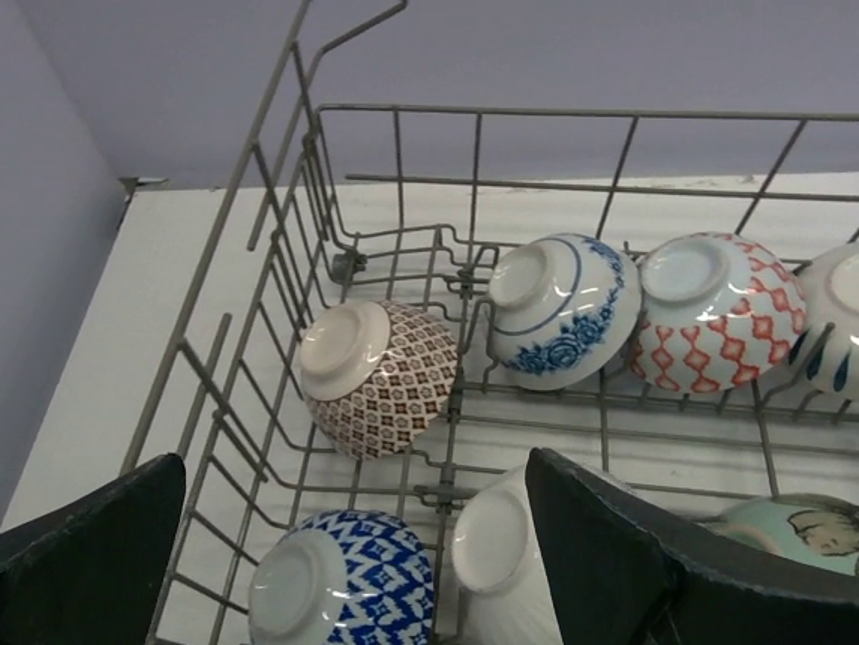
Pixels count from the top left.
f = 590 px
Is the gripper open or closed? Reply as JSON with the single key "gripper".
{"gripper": "open"}
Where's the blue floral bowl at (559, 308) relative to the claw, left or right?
Right.
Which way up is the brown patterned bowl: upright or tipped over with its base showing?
Tipped over, base showing
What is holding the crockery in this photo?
The crockery is sitting in a grey wire rack on a white surface.
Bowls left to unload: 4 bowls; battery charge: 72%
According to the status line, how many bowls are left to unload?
There are 4 bowls left to unload.
